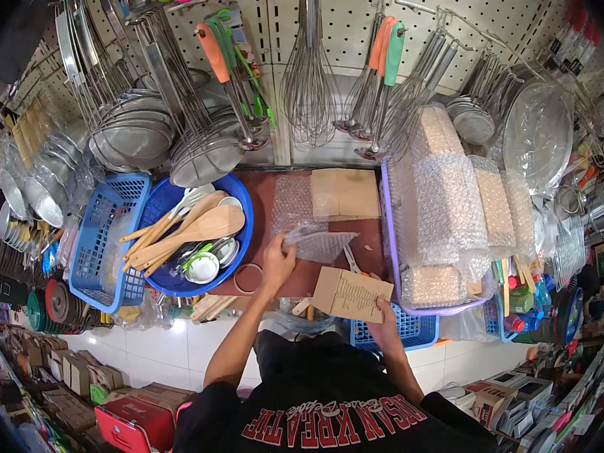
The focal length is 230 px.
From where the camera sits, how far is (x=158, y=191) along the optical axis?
548 mm

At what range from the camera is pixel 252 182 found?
2.249 ft

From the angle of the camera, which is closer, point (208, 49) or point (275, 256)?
point (208, 49)

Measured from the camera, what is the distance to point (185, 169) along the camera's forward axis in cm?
38.2

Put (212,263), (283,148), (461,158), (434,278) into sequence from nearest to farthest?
(461,158) < (434,278) < (212,263) < (283,148)

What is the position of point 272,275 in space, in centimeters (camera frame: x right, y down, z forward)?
(-6.1, 10.4, 47.9)

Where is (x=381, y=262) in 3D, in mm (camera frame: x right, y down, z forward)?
(223, 101, 625)

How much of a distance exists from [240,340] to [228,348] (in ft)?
0.096

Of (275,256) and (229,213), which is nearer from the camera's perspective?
(275,256)

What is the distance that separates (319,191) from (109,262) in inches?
29.97

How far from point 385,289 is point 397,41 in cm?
41.9

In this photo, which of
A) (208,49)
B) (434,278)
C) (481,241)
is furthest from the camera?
(434,278)

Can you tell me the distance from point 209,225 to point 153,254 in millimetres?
164

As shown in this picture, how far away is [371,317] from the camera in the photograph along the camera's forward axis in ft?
1.322

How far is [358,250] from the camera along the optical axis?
64.8 centimetres

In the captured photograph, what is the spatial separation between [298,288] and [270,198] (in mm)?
277

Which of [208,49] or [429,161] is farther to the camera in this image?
[429,161]

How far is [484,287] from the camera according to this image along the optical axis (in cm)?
46.2

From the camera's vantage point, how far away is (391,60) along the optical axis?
0.773ft

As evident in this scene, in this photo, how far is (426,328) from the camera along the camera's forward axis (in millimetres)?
858

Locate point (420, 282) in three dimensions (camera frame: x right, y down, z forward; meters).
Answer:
(0.256, 0.120, 0.446)

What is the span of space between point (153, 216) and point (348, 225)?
1.865 ft

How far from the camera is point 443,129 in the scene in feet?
1.208
